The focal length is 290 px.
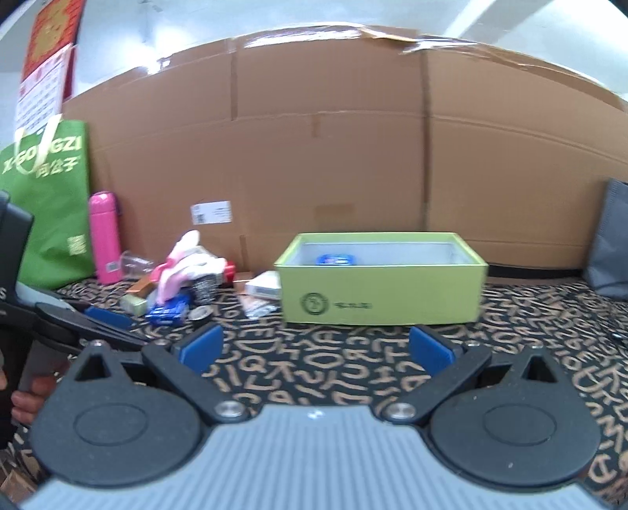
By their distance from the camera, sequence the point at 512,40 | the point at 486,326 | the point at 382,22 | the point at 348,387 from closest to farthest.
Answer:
the point at 348,387, the point at 486,326, the point at 512,40, the point at 382,22

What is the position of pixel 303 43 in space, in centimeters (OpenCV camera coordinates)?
(-1.8, -38.0, 42.7)

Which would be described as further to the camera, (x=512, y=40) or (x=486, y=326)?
(x=512, y=40)

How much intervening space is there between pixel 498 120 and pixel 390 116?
0.208 m

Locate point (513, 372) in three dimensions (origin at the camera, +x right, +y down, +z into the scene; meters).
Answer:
(0.057, 0.034, 0.064)

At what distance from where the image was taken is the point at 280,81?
454 millimetres

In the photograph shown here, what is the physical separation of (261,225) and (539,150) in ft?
1.873

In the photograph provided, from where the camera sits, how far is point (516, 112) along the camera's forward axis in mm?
401

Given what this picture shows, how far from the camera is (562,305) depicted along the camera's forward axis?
382 mm

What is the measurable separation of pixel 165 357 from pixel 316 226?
1.538 feet

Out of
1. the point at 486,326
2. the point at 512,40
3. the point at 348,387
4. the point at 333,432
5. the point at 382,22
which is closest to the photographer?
the point at 333,432

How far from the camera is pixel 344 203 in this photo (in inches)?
20.27

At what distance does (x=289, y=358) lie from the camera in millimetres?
340

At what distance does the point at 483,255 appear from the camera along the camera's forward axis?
0.505 m

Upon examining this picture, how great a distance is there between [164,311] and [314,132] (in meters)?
0.387

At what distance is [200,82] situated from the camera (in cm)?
46.6

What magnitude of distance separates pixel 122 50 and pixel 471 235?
152.5cm

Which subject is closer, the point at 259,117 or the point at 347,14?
the point at 259,117

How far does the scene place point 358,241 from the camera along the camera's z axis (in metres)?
0.521

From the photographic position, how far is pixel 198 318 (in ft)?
1.313

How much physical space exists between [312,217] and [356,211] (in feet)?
0.260

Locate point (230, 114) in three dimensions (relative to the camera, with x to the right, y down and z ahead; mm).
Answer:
(-154, -259, 481)

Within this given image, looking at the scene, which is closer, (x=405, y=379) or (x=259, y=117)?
(x=405, y=379)
